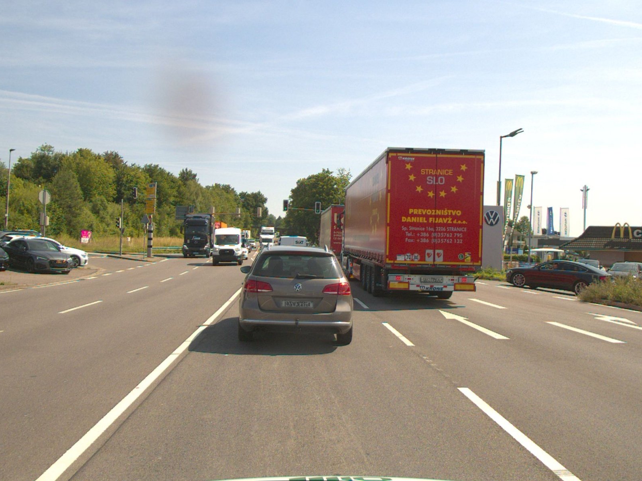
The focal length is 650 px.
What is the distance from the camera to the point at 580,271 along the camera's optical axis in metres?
27.5

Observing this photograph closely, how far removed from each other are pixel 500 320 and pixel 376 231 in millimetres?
6148

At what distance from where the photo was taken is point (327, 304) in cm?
907

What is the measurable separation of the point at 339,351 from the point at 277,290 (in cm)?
124

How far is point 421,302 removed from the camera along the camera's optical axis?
691 inches

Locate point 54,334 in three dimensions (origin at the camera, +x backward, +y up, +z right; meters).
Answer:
(-10.85, -1.52, -4.50)

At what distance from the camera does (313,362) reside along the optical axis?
8.37 m

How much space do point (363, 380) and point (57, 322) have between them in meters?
7.63

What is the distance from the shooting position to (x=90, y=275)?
3114 cm

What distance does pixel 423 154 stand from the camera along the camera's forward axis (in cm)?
1683

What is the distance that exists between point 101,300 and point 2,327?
5428mm

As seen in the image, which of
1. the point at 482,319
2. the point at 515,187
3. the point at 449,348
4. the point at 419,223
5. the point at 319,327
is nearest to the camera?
the point at 319,327

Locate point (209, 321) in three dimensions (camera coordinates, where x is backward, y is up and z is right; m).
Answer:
(-12.35, -1.48, -2.14)

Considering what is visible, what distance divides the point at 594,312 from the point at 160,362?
11.8m

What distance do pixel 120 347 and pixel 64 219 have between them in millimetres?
67123

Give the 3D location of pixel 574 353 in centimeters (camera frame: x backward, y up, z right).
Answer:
(-951, -156, 368)

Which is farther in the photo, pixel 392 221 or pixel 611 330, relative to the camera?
pixel 392 221

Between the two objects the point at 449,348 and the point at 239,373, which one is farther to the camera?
the point at 449,348

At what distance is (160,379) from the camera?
23.2 ft

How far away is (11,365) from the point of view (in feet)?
26.6

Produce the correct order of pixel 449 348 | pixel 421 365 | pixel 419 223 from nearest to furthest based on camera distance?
pixel 421 365 → pixel 449 348 → pixel 419 223

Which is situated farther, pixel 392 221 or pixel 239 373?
pixel 392 221

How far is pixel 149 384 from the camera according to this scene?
6793mm
